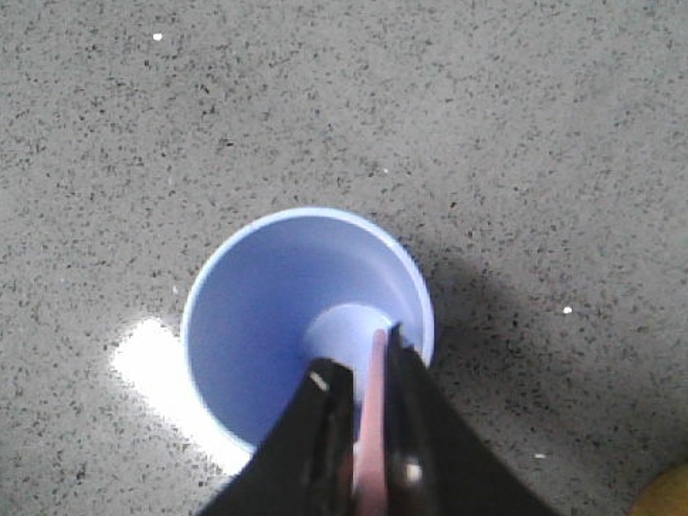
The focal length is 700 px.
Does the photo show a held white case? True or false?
false
Give a pixel on the cup, and its distance along the optical axis in m.
(273, 321), 0.28 m
